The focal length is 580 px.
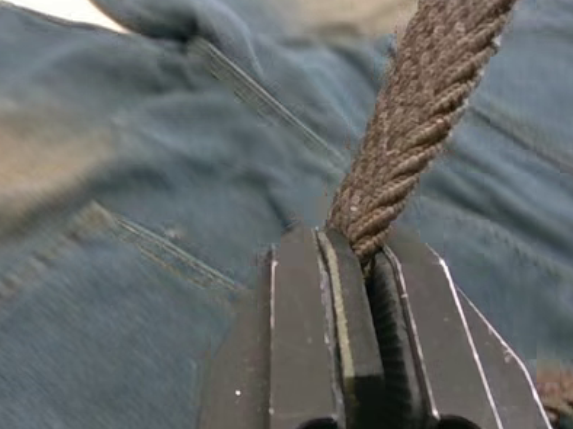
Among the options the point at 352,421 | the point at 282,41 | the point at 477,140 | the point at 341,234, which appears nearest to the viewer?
the point at 352,421

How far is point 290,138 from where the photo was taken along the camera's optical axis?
263 mm

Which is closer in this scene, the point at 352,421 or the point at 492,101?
the point at 352,421

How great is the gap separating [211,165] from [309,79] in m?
0.076

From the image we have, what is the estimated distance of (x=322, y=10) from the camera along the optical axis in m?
0.363

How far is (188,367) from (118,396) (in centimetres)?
2.2

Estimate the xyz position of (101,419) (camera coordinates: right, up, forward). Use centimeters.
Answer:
(-5.5, -6.1, 16.6)

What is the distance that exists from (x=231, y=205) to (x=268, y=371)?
0.178 metres

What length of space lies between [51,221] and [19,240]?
0.046ft

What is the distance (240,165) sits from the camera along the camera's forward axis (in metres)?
0.254

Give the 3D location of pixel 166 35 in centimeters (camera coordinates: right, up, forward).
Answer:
(-6.9, 10.3, 33.3)

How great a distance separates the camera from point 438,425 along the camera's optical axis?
5.7 centimetres

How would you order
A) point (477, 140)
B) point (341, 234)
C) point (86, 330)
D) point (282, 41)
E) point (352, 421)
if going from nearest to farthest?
point (352, 421)
point (341, 234)
point (86, 330)
point (477, 140)
point (282, 41)

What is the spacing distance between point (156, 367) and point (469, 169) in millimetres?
150

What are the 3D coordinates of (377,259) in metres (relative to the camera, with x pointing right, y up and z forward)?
(0.013, -0.006, 0.080)

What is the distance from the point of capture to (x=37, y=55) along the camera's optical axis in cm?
32.7

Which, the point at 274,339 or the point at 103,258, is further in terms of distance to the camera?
the point at 103,258

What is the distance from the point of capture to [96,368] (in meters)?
0.180

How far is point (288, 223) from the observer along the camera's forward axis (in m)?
0.225

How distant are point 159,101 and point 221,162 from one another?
0.188 feet

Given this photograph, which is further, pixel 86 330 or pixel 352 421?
pixel 86 330

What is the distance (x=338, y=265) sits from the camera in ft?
0.252

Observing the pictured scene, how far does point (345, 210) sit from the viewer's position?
3.48 inches
